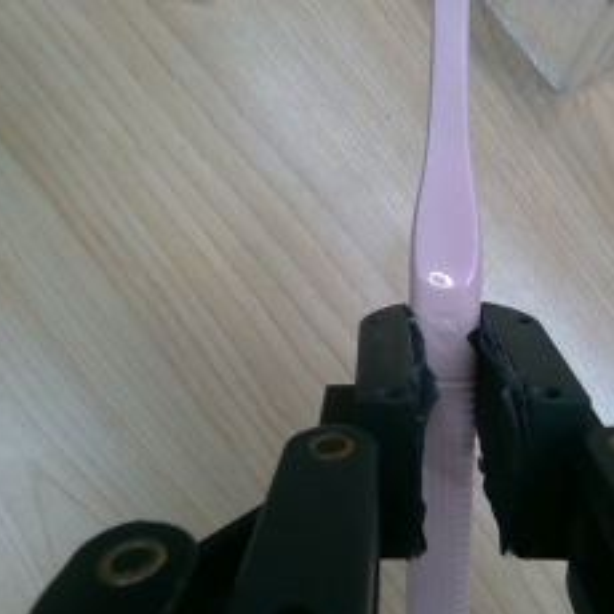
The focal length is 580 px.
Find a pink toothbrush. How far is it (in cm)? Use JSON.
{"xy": [447, 201], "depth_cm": 10.2}
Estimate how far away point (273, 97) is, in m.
0.216
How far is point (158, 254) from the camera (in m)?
0.205
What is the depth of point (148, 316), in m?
0.201
